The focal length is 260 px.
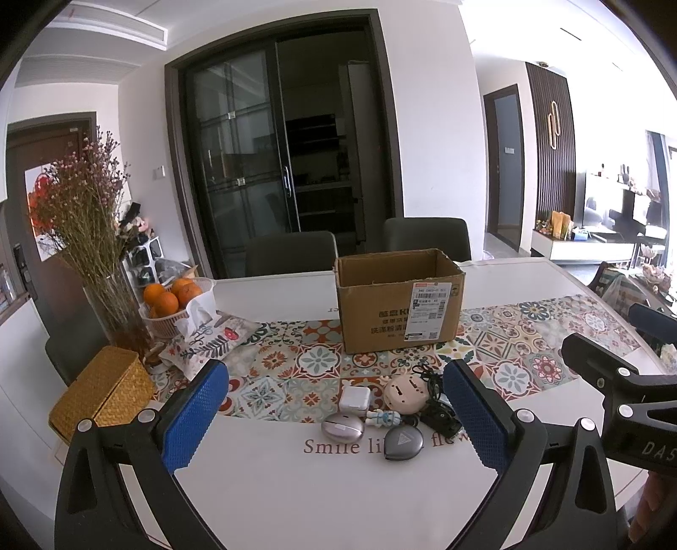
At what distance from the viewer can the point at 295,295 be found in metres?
0.76

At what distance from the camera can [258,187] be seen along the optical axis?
168.4 cm

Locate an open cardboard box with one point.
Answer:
[398,296]

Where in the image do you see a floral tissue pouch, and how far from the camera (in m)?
(207, 343), 0.497 m

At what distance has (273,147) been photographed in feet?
5.07

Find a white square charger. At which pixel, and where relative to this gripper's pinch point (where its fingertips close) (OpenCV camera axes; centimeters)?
(354, 398), offset (3.0, 13.7, 24.9)

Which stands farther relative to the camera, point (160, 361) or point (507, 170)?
point (507, 170)

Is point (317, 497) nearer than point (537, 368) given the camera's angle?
Yes

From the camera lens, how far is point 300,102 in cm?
277.0

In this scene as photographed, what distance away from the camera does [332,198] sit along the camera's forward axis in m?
3.39

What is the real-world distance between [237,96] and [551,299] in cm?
205.4

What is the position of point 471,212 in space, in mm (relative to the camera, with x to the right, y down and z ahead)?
(932, -513, 1552)

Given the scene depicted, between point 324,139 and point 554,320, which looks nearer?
point 554,320

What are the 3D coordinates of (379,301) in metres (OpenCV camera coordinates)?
(0.077, 0.024, 0.448)

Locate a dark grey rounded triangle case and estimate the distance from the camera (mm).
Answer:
[404, 441], 298 mm

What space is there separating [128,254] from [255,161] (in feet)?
4.01

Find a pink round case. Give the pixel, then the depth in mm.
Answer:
(401,394), 367 mm

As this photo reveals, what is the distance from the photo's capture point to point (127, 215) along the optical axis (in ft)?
5.14

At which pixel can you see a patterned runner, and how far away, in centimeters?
(529, 334), 46.3 centimeters

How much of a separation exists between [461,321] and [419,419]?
0.29m

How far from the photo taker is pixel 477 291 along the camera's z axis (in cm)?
66.2

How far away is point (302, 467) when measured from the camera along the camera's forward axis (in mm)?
303

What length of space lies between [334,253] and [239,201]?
1182 millimetres
